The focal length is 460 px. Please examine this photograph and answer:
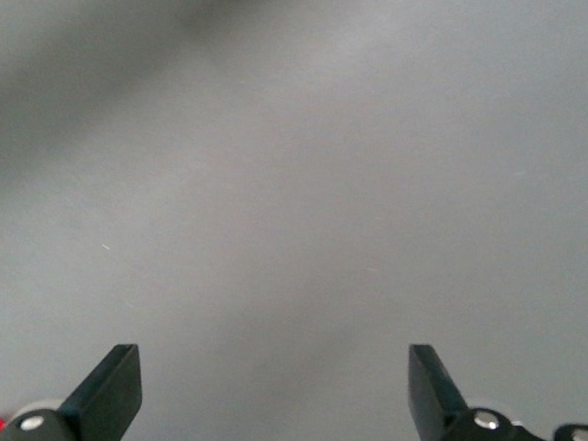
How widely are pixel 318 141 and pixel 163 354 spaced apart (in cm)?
30.0

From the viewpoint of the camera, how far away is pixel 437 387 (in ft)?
0.398

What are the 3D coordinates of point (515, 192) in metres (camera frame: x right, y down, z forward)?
(0.241, -0.031, 0.496)

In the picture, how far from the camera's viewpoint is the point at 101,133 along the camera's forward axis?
1.569 ft

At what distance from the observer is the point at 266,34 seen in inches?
18.08

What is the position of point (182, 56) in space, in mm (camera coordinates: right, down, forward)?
(-114, -169, 463)

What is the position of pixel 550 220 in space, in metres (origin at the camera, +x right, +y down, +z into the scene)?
(0.284, 0.000, 0.503)

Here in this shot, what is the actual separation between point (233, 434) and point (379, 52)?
467 millimetres

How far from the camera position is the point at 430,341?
532 millimetres

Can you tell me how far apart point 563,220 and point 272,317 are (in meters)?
0.342

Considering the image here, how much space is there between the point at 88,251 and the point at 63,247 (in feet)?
0.090

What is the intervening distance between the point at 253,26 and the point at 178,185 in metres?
0.183

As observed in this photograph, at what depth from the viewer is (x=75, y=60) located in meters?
0.462

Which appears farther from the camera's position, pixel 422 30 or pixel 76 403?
pixel 422 30

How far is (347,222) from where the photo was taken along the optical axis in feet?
1.646

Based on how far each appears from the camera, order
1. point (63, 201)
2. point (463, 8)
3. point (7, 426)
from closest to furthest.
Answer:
point (7, 426)
point (463, 8)
point (63, 201)

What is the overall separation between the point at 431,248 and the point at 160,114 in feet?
1.073

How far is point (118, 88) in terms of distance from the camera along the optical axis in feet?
1.538

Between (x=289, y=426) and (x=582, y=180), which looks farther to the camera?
(x=289, y=426)

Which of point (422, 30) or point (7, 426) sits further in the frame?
point (422, 30)

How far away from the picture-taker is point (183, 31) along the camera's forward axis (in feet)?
1.501

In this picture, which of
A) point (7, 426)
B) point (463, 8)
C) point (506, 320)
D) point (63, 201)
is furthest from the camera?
point (506, 320)

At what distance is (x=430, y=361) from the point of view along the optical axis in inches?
5.31
